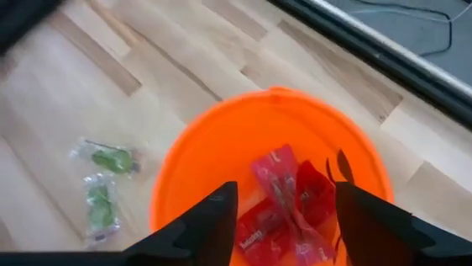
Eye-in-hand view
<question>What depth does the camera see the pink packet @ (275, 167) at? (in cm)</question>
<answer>The camera sees the pink packet @ (275, 167) at a depth of 25.1 cm.</answer>
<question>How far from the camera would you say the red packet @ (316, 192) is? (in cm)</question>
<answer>From the viewpoint of this photo, the red packet @ (316, 192) is 25.3 cm away.</answer>
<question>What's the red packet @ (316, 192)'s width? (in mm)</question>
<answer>A gripper closing on the red packet @ (316, 192) needs an opening of about 47 mm.</answer>
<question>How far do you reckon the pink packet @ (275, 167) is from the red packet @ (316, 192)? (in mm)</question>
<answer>The distance of the pink packet @ (275, 167) from the red packet @ (316, 192) is about 45 mm.</answer>
